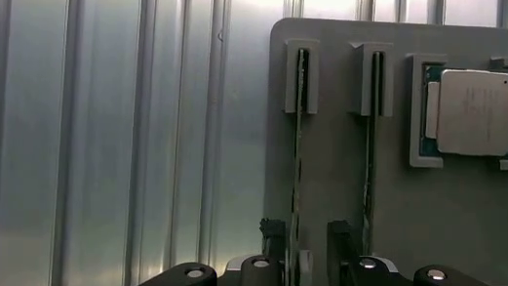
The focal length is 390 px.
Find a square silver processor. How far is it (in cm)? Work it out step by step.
Location: (476, 99)
Edges: (472, 154), (477, 70)
Apparent size = sqrt((477 - 472)^2 + (154 - 70)^2) = 84 px
True size ≈ 4.2 cm
Depth = focal length * true size / apparent size = 390 * 4.2 / 84 = 19.5 cm
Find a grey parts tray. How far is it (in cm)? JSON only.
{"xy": [478, 215], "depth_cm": 20.6}
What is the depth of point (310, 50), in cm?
18.2
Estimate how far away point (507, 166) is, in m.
0.196
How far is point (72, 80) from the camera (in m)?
0.209
